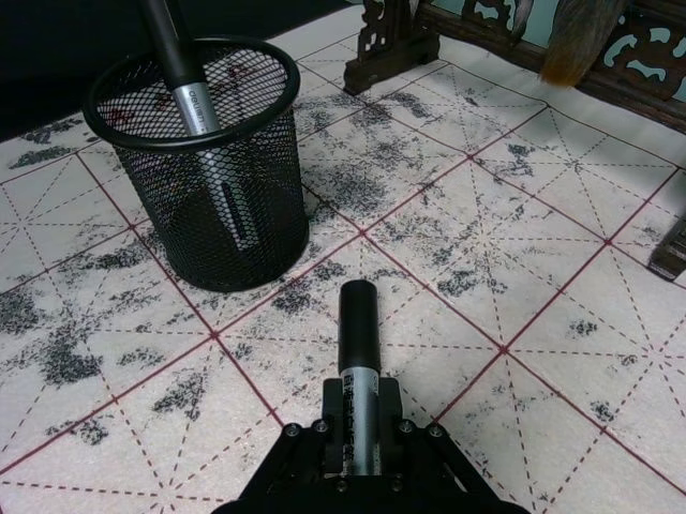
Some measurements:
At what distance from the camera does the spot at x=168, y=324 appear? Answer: Approx. 0.214 m.
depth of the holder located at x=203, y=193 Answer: Approx. 0.172 m.
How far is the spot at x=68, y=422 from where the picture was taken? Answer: Approx. 0.183 m.
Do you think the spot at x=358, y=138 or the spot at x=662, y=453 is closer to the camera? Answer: The spot at x=662, y=453.
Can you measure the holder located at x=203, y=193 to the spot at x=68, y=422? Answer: Approx. 0.118 m.
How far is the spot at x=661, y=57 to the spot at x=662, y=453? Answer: Approx. 0.195 m.
